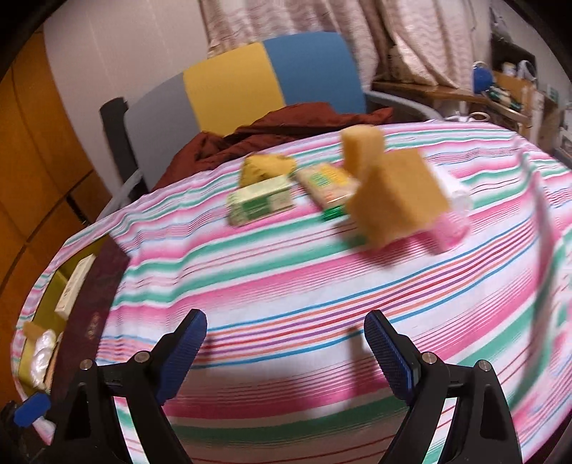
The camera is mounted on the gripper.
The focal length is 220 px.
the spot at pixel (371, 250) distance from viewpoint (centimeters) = 17.3
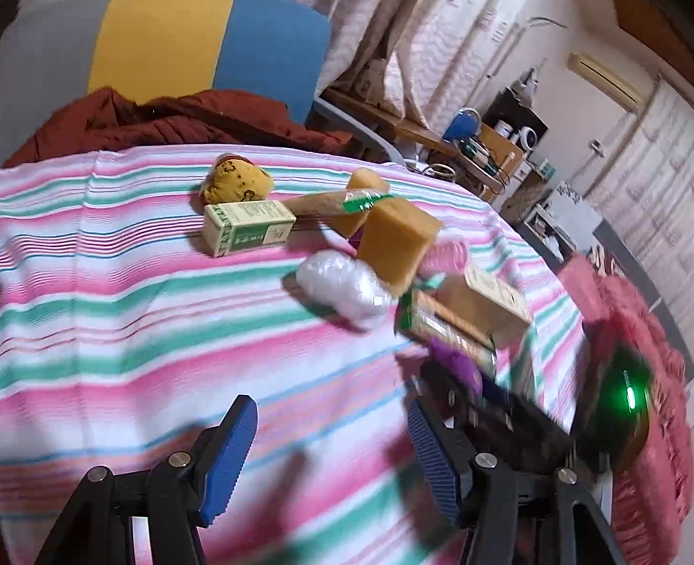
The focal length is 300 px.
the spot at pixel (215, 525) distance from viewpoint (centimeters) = 9.5
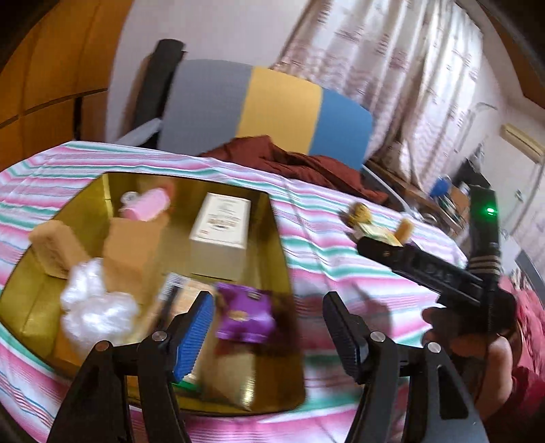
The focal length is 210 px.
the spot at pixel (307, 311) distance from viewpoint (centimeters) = 21.8
